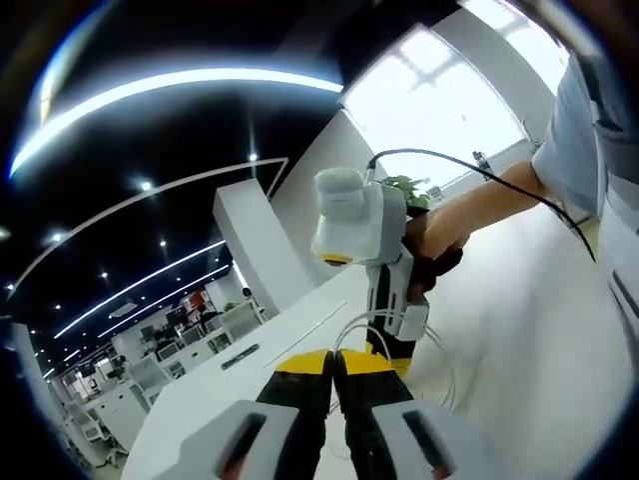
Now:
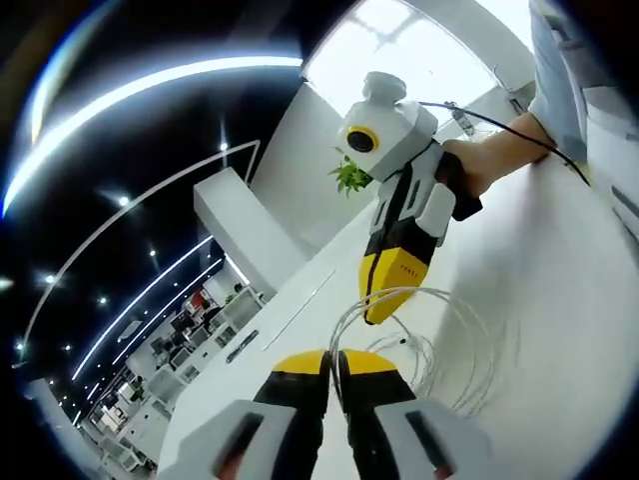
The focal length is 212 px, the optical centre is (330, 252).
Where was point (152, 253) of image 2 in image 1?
[162, 243]
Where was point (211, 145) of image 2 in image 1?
[241, 153]
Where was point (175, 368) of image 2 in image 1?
[160, 359]
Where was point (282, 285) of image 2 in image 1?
[285, 306]
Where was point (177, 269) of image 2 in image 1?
[183, 265]
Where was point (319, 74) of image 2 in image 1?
[356, 104]
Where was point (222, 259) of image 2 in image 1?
[229, 266]
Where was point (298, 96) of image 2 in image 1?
[332, 122]
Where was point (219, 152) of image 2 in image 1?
[247, 161]
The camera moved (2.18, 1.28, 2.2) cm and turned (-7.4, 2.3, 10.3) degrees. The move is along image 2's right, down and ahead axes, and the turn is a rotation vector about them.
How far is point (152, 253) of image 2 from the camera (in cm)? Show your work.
In image 1: (162, 243)
Lens distortion: too large to triangulate
Estimated depth: about 303.2 cm
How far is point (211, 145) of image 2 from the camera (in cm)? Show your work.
In image 1: (241, 153)
Lens distortion: too large to triangulate
Estimated depth: about 225.2 cm
